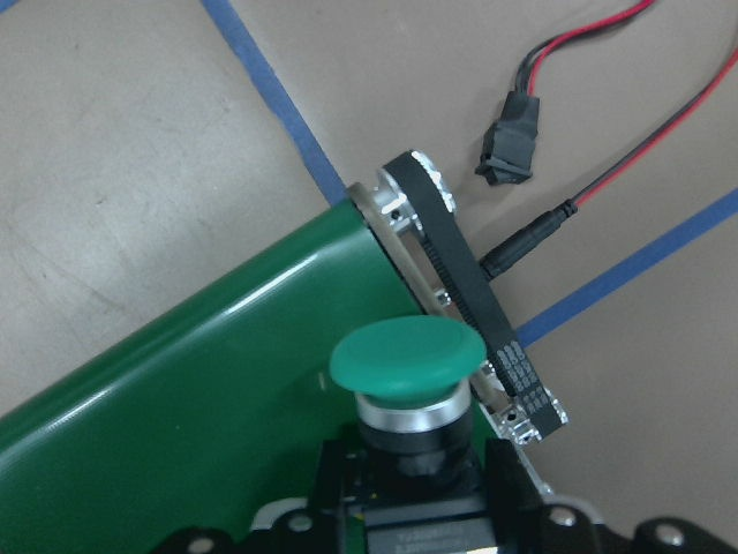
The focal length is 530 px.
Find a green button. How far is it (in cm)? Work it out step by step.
Location: (404, 360)
Opposite edges: (331, 371), (484, 349)
Size in the image = √((484 - 331)² + (371 - 349)²) = 155 px
Actual size ≈ 3.9 cm
Depth = focal length · actual size / size in the image = 530 · 3.9 / 155 = 13.3 cm
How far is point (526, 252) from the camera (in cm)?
23.5
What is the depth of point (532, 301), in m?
0.24
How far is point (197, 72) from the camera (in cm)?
22.3
